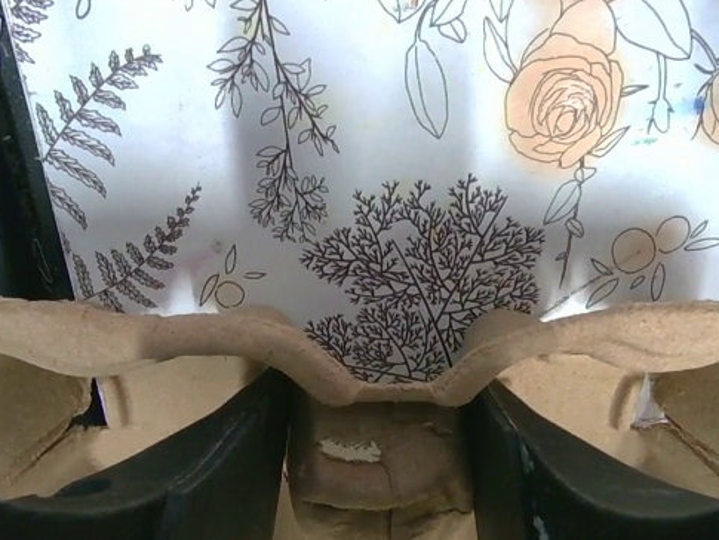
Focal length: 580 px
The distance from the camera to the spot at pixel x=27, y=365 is 128 mm.
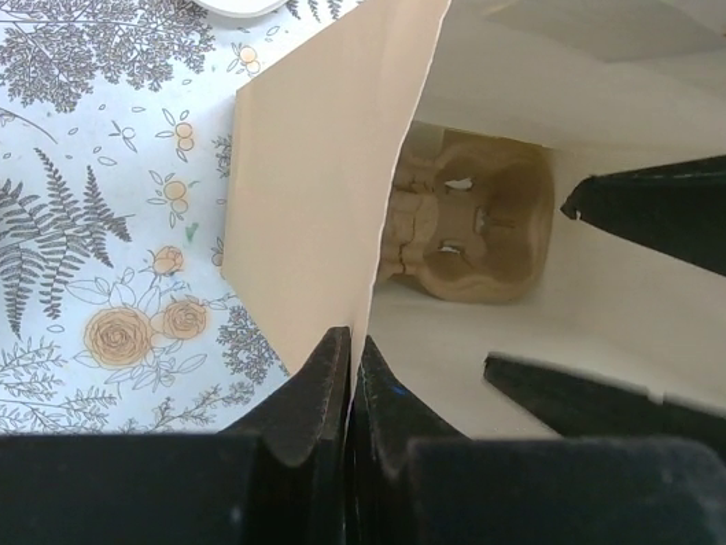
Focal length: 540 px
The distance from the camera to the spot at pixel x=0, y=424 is 319 mm.
